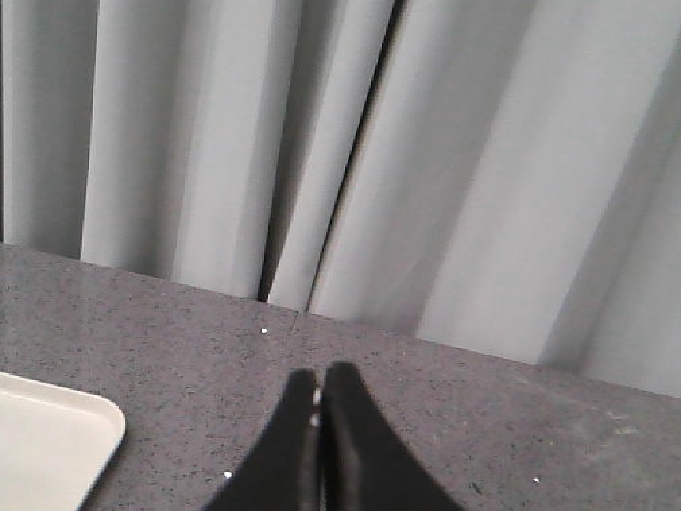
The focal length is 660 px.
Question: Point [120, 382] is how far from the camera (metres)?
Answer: 0.516 m

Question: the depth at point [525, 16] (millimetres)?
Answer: 572 mm

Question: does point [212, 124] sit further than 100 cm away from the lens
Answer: no

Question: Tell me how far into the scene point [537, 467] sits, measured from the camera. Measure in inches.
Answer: 20.8 in

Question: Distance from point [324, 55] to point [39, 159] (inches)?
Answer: 12.1 in

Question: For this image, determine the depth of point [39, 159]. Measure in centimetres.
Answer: 65.7 cm

